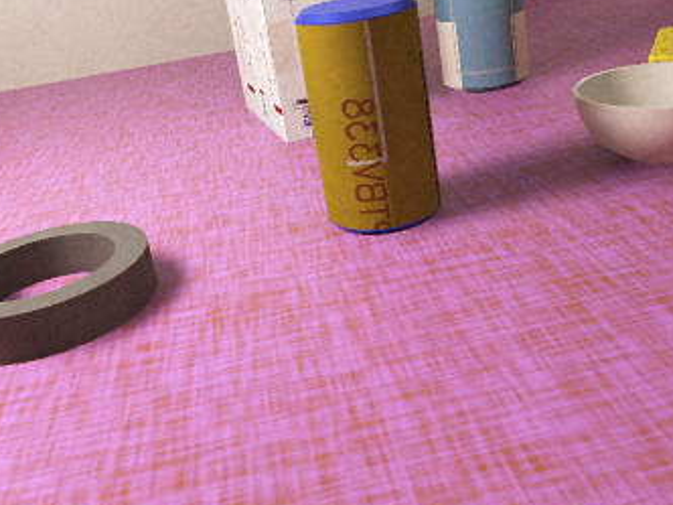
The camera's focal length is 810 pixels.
the depth at the jar located at (479, 5)? In centimeters, please.
About 64.0 cm from the camera.

How far does the camera sit from the bowl located at (671, 124)? In centimeters, please.
The bowl located at (671, 124) sits about 43.2 cm away.

what's the real distance the spot at pixel (361, 3) to the spot at pixel (594, 124)
In centimeters, please.
15.7 cm

Based on this photo, what's the distance between the spot at pixel (301, 179) and the bowl located at (671, 124)? In centimeters, please.
roughly 23.8 cm

Measure the jar located at (479, 5) to the spot at pixel (61, 422), straight line. In centimeters, please.
About 46.7 cm.

which is nearer, the spot at pixel (71, 268) or the spot at pixel (301, 179)
The spot at pixel (71, 268), it seems.

Estimate how far the spot at pixel (384, 493) lies from the spot at pixel (71, 268) in the physical scene. In centimeters, please.
Somewhere around 26.4 cm.

